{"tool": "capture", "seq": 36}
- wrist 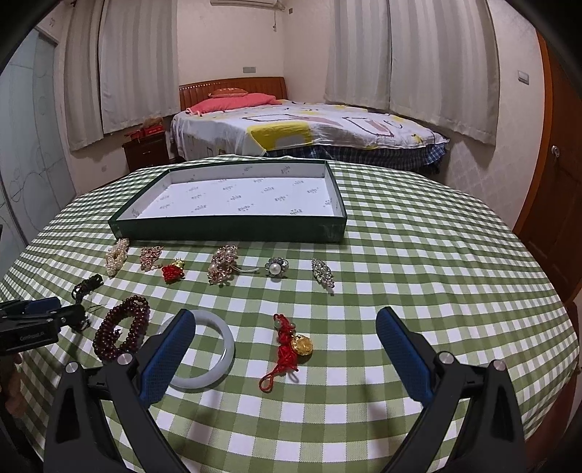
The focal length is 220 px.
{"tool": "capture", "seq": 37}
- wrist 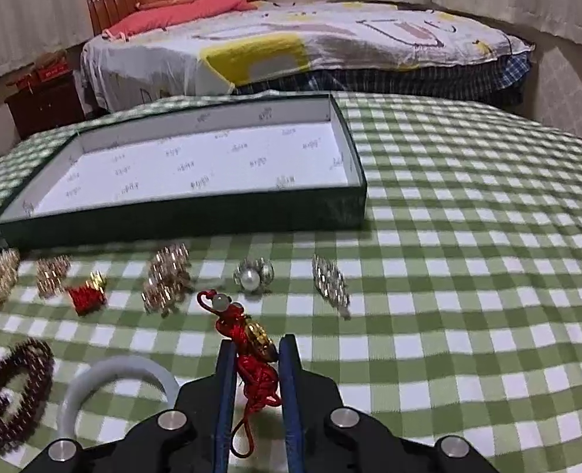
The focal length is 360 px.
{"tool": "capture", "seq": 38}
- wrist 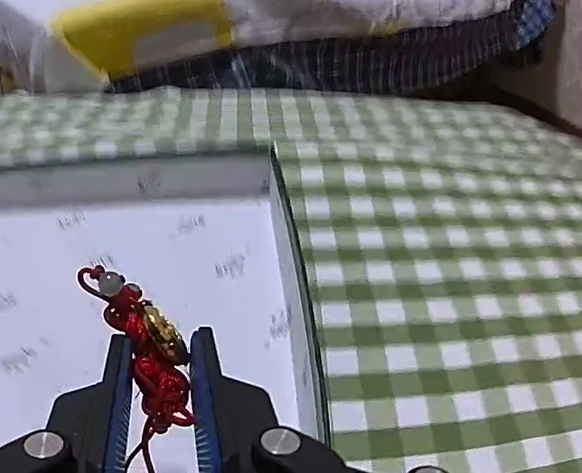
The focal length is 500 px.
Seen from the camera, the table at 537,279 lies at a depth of 27.2 cm.
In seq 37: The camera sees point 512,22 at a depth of 110.1 cm.
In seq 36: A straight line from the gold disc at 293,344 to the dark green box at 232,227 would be 15.1 cm long.
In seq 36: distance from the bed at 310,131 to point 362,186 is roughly 38.8 cm
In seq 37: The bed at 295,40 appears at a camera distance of 65.0 cm.
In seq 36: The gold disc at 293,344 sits 14.8 cm from the camera.
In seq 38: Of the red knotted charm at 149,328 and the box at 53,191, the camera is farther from the box.
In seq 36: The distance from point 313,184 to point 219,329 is 30.3 cm.
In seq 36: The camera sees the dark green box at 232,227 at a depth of 24.8 cm.
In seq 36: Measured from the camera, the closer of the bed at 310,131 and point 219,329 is point 219,329.
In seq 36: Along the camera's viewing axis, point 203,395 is 12.5 cm out.
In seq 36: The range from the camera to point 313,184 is 38.5 cm.
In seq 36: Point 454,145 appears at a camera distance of 109.6 cm.
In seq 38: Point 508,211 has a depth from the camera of 32.3 cm.
